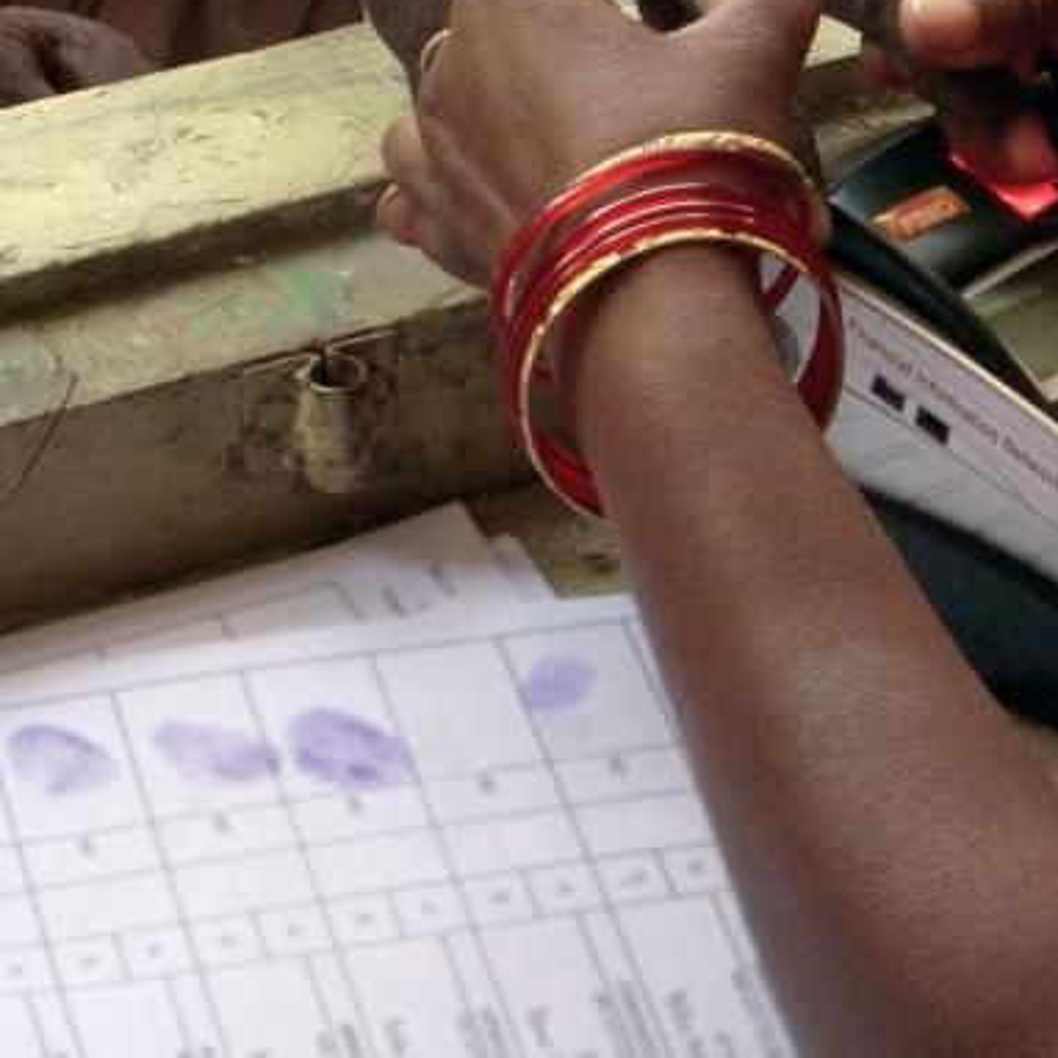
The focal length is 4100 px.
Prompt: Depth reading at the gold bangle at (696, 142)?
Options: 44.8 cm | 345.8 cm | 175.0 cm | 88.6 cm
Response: 88.6 cm

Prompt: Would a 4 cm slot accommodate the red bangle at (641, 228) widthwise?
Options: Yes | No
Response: No

